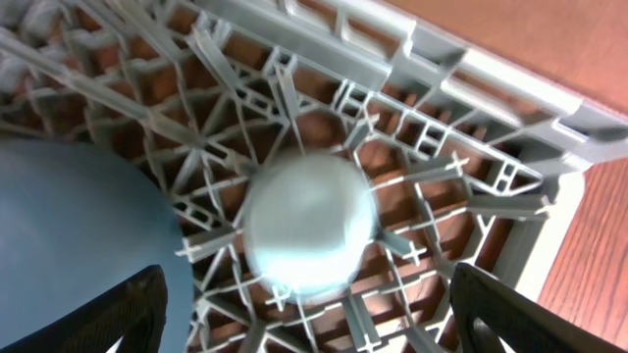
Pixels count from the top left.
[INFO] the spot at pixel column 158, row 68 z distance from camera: 25.9 centimetres
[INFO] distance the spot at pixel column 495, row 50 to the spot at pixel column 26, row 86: 38.6 centimetres
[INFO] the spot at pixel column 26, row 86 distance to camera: 25.6 centimetres
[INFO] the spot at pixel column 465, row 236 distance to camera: 25.4 centimetres
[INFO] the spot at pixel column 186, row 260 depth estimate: 19.0 centimetres
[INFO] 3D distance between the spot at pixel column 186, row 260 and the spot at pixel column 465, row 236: 20.9 centimetres
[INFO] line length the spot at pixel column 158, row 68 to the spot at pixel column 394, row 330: 28.3 centimetres
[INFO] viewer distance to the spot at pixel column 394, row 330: 24.8 centimetres
